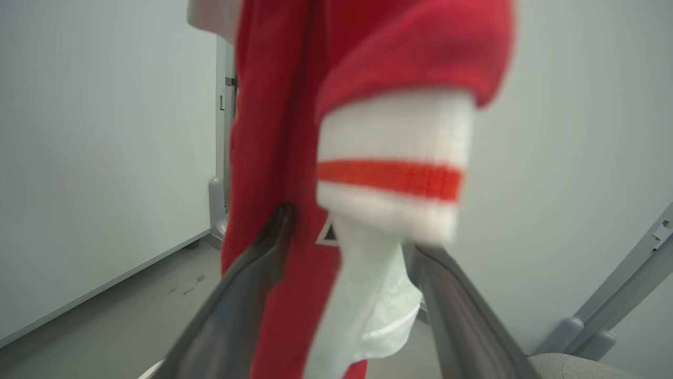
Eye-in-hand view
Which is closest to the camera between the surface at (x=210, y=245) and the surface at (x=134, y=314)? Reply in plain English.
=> That would be the surface at (x=134, y=314).
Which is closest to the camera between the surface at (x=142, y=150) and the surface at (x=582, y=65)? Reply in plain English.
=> That would be the surface at (x=582, y=65).
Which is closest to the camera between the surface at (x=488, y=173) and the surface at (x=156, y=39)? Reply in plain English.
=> That would be the surface at (x=156, y=39).
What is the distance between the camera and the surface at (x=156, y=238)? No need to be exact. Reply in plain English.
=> Roughly 24 inches.
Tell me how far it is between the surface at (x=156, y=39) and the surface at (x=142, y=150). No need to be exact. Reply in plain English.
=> About 8 inches, straight-line.
